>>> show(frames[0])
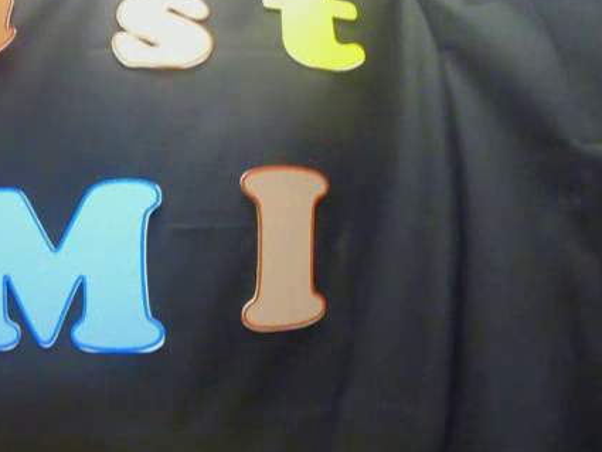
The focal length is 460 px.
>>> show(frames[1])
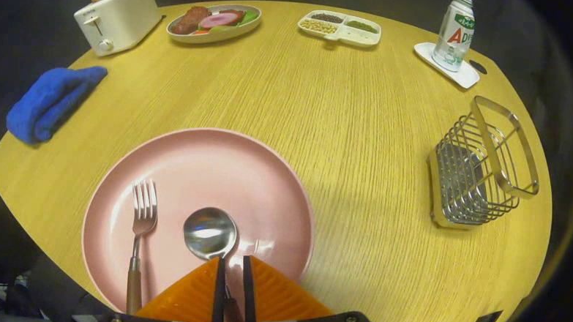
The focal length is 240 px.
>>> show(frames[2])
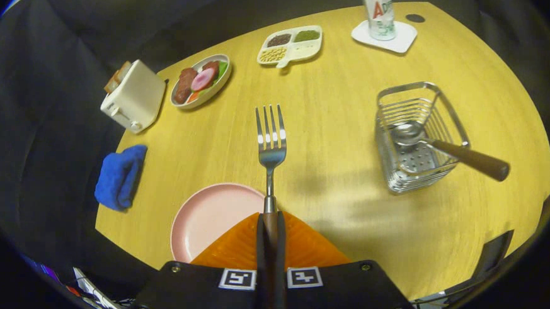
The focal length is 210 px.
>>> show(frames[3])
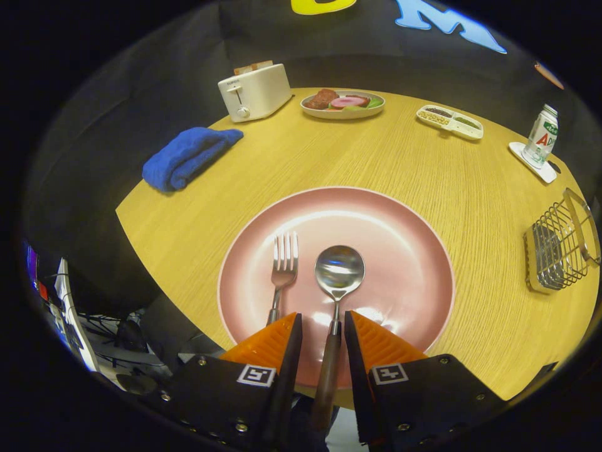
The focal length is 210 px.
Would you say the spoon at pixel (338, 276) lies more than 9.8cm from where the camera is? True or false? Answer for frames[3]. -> true
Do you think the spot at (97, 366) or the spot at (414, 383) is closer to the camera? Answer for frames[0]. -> Should be the spot at (97, 366).
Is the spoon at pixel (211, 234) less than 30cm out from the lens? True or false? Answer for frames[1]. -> true
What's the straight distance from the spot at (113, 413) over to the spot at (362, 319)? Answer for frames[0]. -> It comes to 47.1cm.
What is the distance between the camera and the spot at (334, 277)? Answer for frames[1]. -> That's 17.3cm.
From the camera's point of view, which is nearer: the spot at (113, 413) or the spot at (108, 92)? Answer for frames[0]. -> Closer: the spot at (113, 413)
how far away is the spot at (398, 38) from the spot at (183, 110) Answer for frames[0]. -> Best guess: 49.6cm.
